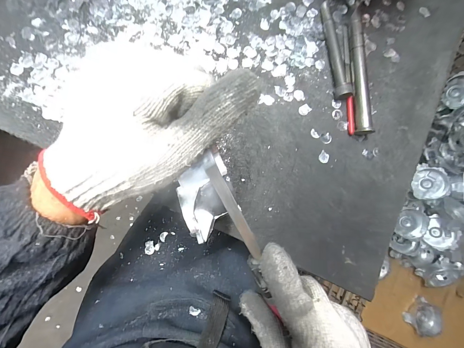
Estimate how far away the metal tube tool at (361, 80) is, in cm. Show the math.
Edge pixels: (357, 10), (364, 134)
Physical size across the view ≈ 18.4 cm
Apparent size = sqrt((364 - 357)^2 + (134 - 10)^2) = 124 px
Focal length ≈ 230 px
Distance = focal length * physical size / apparent size = 230 * 18.4 / 124 = 34.1 cm
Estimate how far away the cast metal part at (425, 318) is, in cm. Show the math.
Edge pixels: (410, 305), (441, 333)
Physical size across the view ≈ 17.4 cm
Apparent size = sqrt((441 - 410)^2 + (333 - 305)^2) = 42 px
Distance = focal length * physical size / apparent size = 230 * 17.4 / 42 = 95.3 cm
